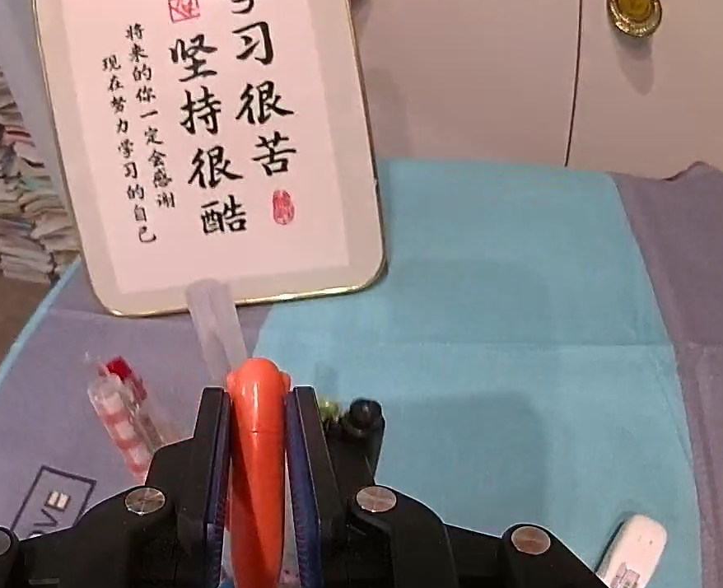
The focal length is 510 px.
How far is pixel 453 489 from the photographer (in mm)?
225

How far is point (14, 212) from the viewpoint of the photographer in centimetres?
93.5

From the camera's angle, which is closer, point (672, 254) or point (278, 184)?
point (278, 184)

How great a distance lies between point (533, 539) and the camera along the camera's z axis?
0.07 m

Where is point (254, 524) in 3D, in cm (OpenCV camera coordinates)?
(-2.2, 5.2, 10.4)

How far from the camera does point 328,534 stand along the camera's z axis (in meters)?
0.07

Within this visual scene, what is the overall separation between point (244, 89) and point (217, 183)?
0.06 m

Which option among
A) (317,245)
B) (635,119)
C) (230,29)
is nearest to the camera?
(230,29)

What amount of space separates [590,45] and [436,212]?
304mm

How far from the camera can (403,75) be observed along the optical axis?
543 mm

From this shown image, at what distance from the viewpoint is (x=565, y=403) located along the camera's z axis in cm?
25.1

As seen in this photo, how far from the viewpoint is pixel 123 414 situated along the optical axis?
0.12 metres

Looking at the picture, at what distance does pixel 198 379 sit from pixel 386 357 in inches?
4.19

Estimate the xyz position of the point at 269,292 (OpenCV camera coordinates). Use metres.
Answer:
(-0.056, -0.001, 0.308)

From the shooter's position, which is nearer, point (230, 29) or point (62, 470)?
point (62, 470)

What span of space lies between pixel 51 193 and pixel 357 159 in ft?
2.76

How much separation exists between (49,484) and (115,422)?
16.3 centimetres

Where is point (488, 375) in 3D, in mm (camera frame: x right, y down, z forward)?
(70, 44, 268)

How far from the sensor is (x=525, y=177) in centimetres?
38.9

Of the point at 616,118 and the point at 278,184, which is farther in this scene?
the point at 616,118

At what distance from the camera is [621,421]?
240mm

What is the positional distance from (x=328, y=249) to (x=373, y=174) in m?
0.05

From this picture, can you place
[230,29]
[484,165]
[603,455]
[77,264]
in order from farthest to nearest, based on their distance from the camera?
[484,165], [77,264], [230,29], [603,455]
